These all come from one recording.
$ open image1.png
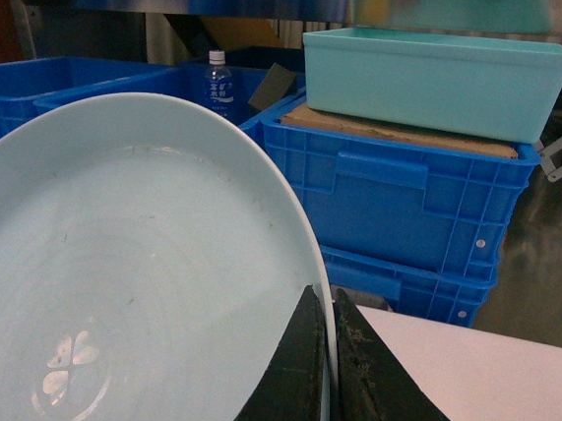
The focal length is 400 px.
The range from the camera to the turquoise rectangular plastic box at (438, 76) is 18.4 inches.
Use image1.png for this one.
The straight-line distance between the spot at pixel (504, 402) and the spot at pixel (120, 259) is 16.7 inches.
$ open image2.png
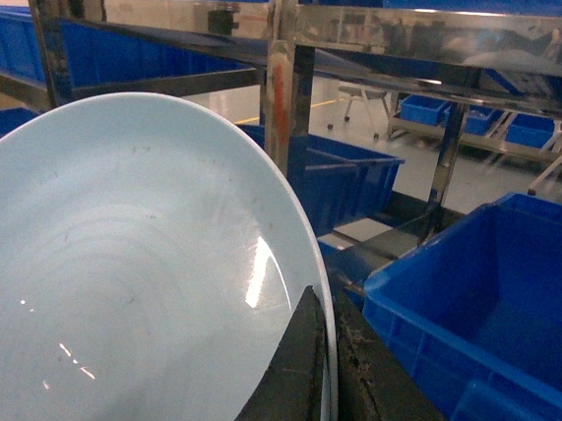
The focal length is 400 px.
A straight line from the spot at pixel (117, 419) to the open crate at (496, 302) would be 28.0 inches long.
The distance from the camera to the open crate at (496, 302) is 26.7 inches.
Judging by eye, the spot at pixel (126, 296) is 5.0 inches from the camera.
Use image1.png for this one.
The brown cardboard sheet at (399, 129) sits 20.7 inches from the camera.
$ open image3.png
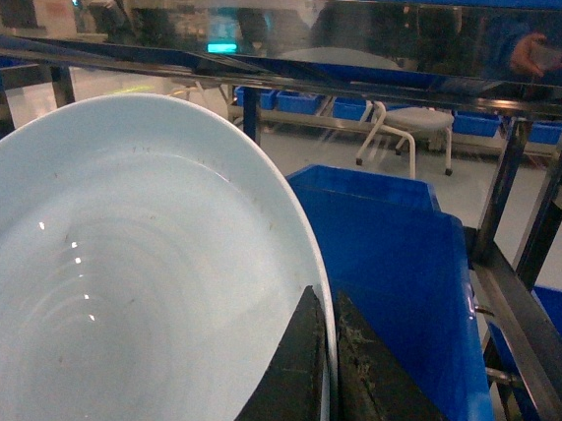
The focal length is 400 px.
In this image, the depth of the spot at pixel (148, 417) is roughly 4.4 inches.
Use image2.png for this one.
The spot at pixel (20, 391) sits 4.9 inches from the camera.
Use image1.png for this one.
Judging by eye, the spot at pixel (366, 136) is 19.2 inches from the camera.
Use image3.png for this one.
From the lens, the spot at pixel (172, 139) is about 5.2 inches away.
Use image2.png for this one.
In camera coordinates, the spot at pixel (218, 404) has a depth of 4.1 inches.
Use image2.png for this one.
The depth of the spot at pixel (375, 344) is 3.0 inches.
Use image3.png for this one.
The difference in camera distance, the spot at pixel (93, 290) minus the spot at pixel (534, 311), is -21.7 inches.
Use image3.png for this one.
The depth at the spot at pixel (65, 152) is 5.6 inches.
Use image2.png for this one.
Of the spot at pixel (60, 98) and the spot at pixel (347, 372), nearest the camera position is the spot at pixel (347, 372).
